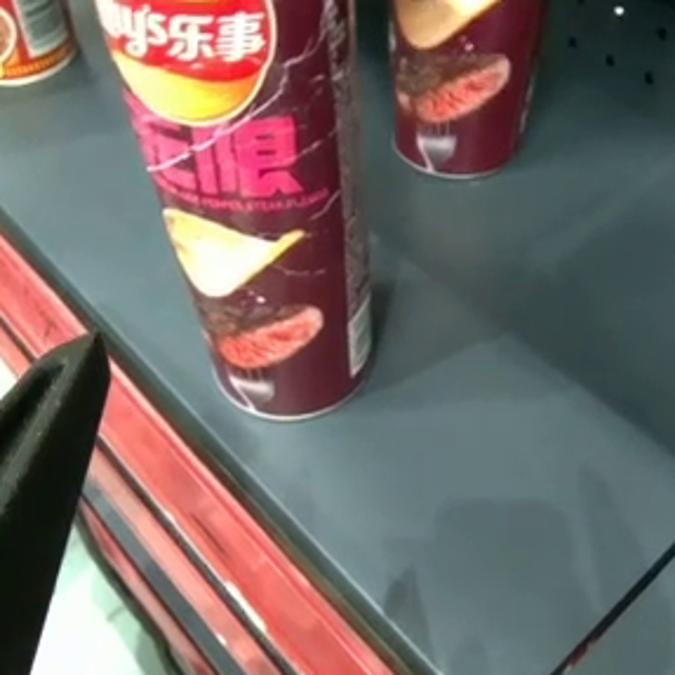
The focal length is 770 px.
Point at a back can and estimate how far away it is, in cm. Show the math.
Location: (464, 69)
Endpoints: (393, 70), (535, 70)
Span in pixels = 535 − 393 = 142 px
Actual span ≈ 6.5 cm
Depth = focal length × actual span / span in pixels = 770 × 6.5 / 142 = 35.2 cm
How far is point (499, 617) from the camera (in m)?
0.263
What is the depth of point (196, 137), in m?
0.199
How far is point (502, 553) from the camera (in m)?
0.276
